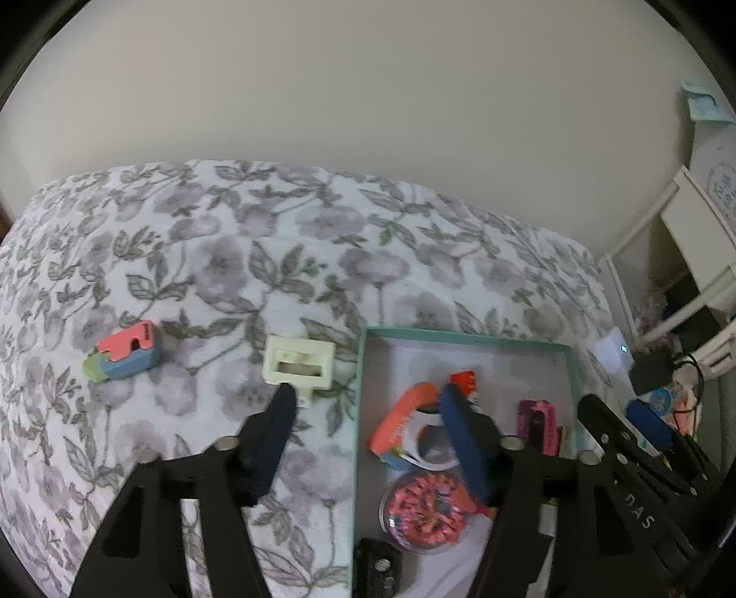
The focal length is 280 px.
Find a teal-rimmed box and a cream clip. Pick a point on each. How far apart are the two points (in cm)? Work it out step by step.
Teal-rimmed box: pixel (368, 391), depth ≈ 22.5 cm
Cream clip: pixel (299, 364), depth ≈ 21.2 cm
Gap across the image ≈ 5.9 cm
Depth gap = 22.5 − 21.2 = 1.3 cm
Total distance = √(gap across the image² + depth gap²) = √(5.9² + 1.3²) = 6.0 cm
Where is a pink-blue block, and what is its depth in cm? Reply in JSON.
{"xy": [127, 357], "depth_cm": 17.9}
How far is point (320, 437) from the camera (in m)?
0.20
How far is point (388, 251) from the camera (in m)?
0.30
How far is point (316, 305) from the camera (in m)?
0.26
